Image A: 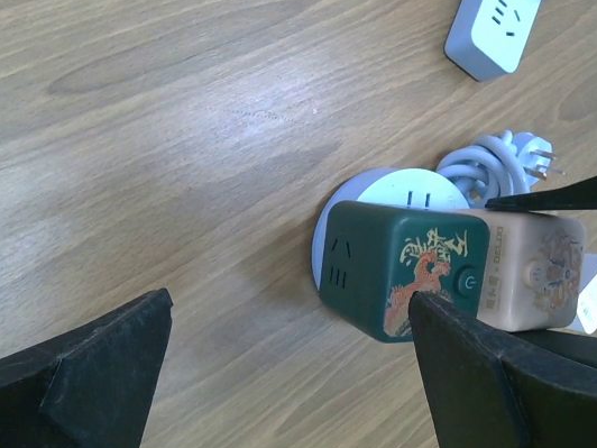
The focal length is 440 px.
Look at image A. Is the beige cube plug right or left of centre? right
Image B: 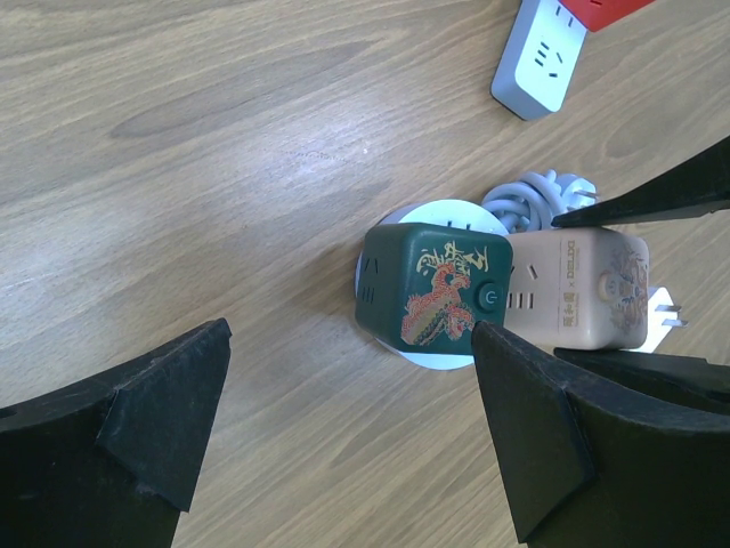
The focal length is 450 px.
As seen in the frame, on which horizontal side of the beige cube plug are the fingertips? left
